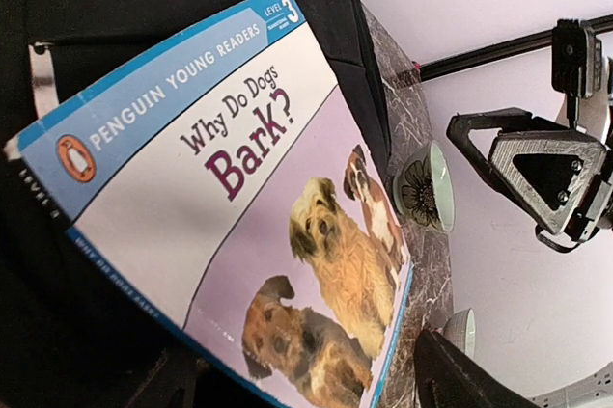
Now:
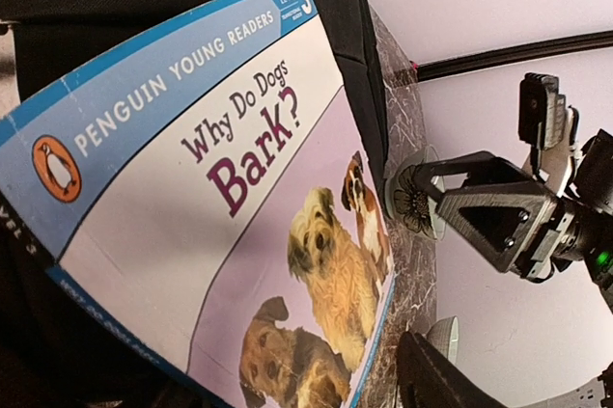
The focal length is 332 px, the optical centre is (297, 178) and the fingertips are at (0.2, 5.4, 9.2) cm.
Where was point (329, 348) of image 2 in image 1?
[343, 332]
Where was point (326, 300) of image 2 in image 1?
[335, 284]
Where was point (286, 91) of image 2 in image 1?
[277, 92]
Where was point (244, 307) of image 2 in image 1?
[247, 281]
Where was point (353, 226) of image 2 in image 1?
[359, 214]
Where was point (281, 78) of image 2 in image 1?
[271, 81]
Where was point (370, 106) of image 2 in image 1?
[369, 104]
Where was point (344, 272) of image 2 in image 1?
[353, 258]
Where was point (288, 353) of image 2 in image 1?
[296, 331]
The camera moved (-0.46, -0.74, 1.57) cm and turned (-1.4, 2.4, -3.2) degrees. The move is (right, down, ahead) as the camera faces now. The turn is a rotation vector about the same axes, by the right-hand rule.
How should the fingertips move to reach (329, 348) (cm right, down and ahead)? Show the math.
In image 1: (343, 332)
Lens distortion: too large to triangulate
Depth ≈ 13.7 cm
Right of the camera ≈ 1.5 cm
Down from the camera ≈ 7.7 cm
Offset = (right, down, depth) - fingertips = (1.5, 7.7, 13.7) - (0.2, 5.4, 9.2) = (1.3, 2.3, 4.5) cm
Would the fingertips close on that exact spot? no
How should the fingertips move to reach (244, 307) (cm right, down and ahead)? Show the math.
In image 1: (247, 281)
Lens distortion: too large to triangulate
Depth ≈ 9.4 cm
Right of the camera ≈ -1.6 cm
Down from the camera ≈ 3.9 cm
Offset = (right, down, depth) - fingertips = (-1.6, 3.9, 9.4) - (0.2, 5.4, 9.2) = (-1.8, -1.5, 0.2) cm
Would the fingertips close on that exact spot? maybe
